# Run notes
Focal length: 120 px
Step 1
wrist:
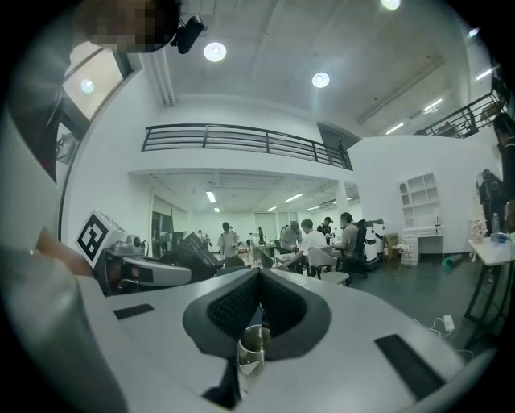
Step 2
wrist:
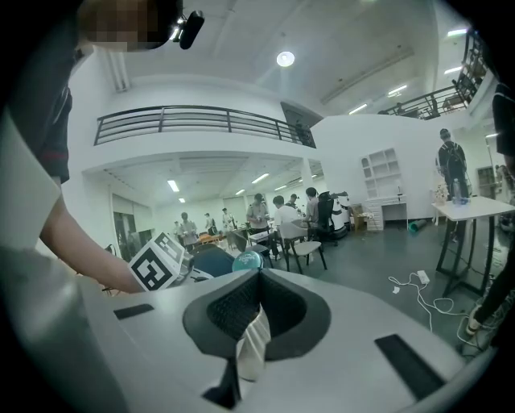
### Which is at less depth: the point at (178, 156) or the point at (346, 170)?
the point at (178, 156)

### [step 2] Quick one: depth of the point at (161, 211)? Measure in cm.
508 cm

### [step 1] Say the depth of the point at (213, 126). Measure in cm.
286 cm

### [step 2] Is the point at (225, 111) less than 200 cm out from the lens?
nope

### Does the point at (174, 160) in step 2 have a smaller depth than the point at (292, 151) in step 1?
yep

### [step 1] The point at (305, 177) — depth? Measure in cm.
316 cm

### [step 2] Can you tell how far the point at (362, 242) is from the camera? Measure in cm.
216 cm

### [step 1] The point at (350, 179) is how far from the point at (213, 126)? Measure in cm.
468 cm

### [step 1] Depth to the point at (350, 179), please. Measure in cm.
364 cm

